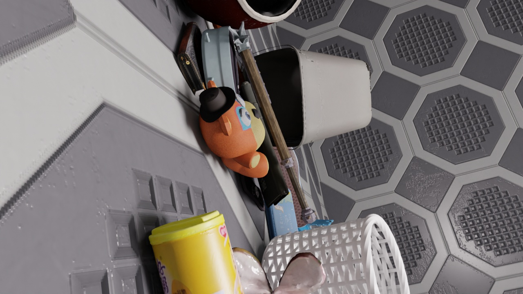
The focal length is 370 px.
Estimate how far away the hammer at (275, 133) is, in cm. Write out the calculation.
Edge pixels: (237, 30), (309, 224)
Real size across the line of sight: about 33.4 cm
Size in pixels = sqrt((309 - 237)^2 + (224 - 30)^2) = 207 px
Distance = focal length * real size / size in pixels = 370 * 33.4 / 207 = 59.7 cm
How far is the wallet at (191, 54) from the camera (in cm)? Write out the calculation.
Edge pixels: (189, 22), (195, 94)
Real size across the line of sight: about 11.5 cm
Size in pixels = sqrt((195 - 189)^2 + (94 - 22)^2) = 72 px
Distance = focal length * real size / size in pixels = 370 * 11.5 / 72 = 59.1 cm
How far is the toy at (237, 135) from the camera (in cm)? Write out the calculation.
Edge pixels: (229, 87), (240, 174)
Real size across the line of sight: about 13.0 cm
Size in pixels = sqrt((240 - 229)^2 + (174 - 87)^2) = 88 px
Distance = focal length * real size / size in pixels = 370 * 13.0 / 88 = 54.7 cm
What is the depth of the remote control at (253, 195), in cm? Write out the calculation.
Edge pixels: (240, 174), (264, 211)
Real size across the line of sight: about 8.5 cm
Size in pixels = sqrt((264 - 240)^2 + (211 - 174)^2) = 44 px
Distance = focal length * real size / size in pixels = 370 * 8.5 / 44 = 71.5 cm
